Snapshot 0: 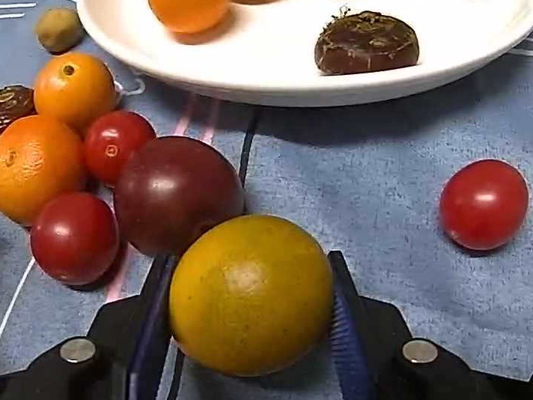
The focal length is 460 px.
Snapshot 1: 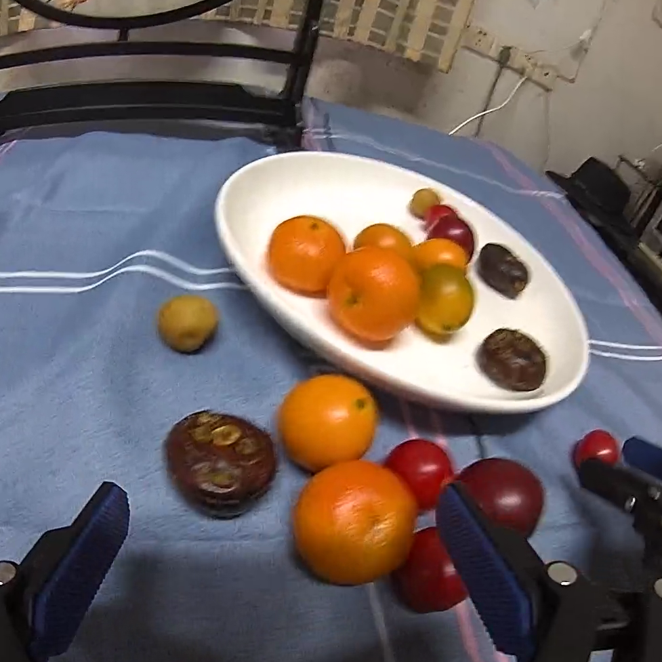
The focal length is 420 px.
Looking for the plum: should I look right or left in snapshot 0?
left
